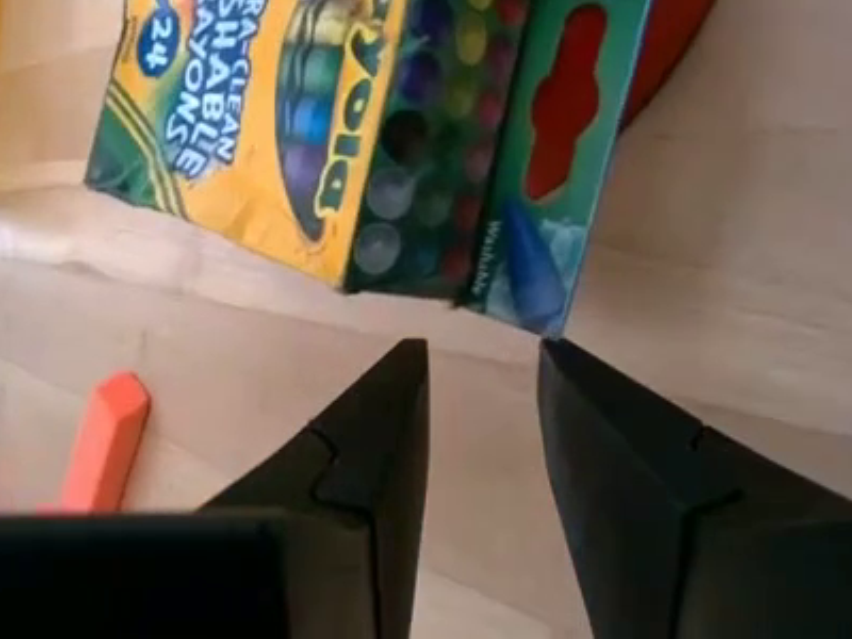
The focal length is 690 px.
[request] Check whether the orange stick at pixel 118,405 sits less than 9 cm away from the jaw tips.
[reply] No
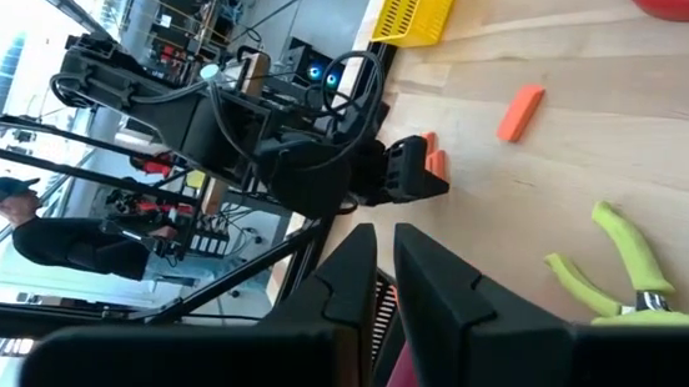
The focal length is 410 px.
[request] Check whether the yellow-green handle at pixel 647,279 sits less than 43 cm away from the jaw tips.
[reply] Yes
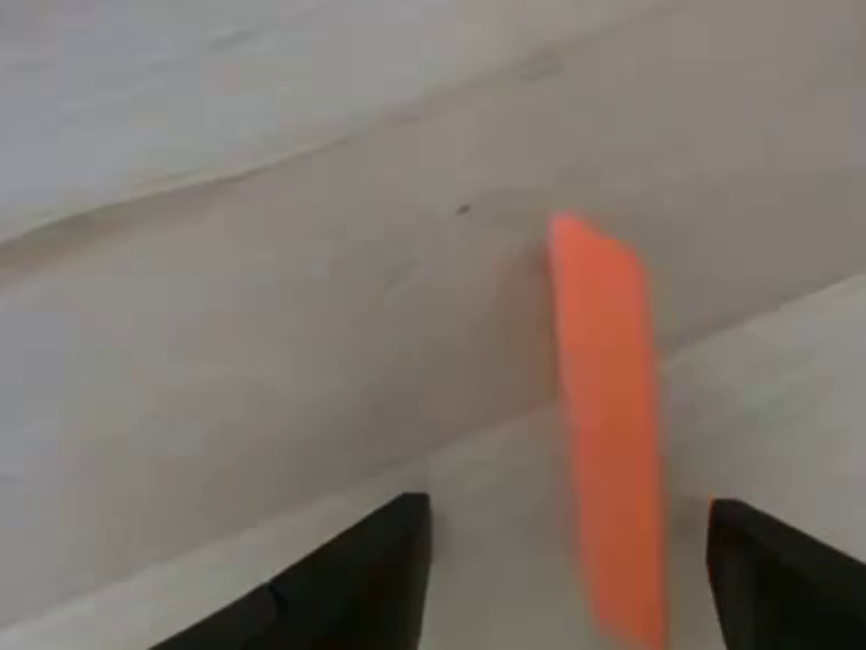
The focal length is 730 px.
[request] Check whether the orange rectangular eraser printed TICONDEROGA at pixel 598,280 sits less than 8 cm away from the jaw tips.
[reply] Yes
